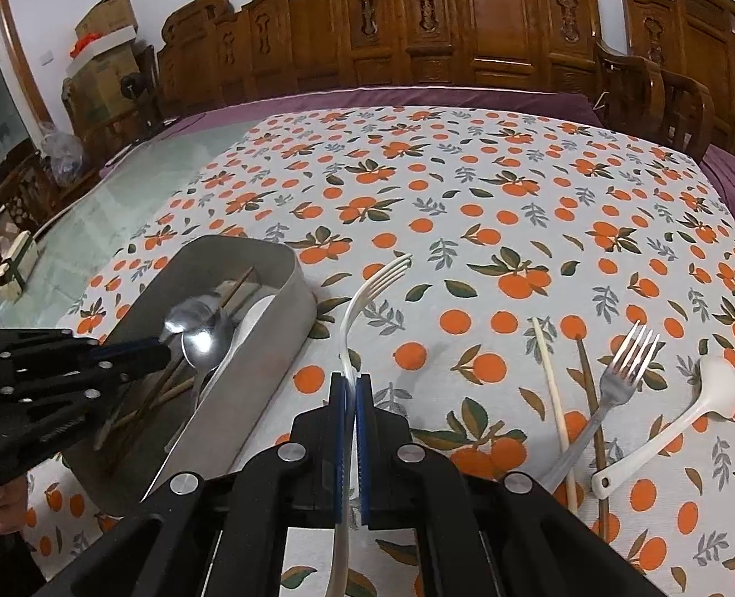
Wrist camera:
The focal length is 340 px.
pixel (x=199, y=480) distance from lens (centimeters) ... 6.4
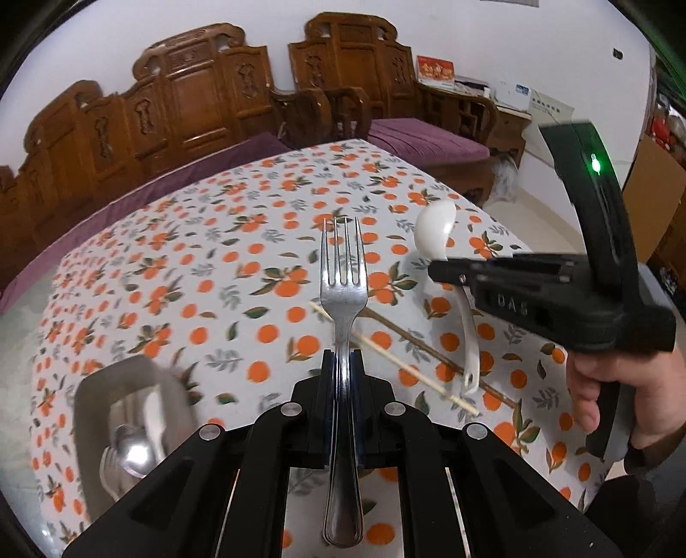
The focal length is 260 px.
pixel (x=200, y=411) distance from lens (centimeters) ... 19.5
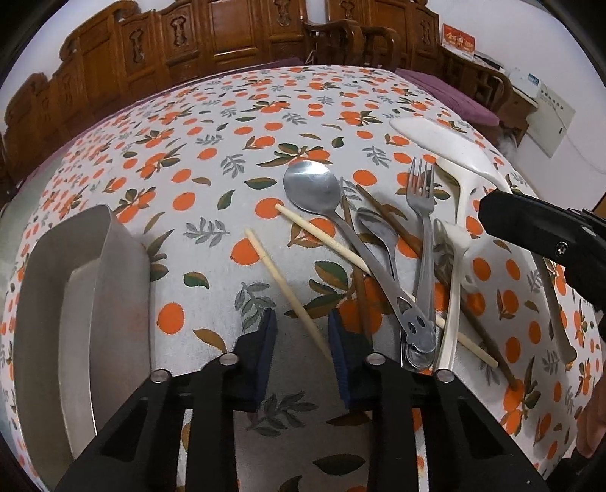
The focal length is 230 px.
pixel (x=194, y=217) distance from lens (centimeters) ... 16.9
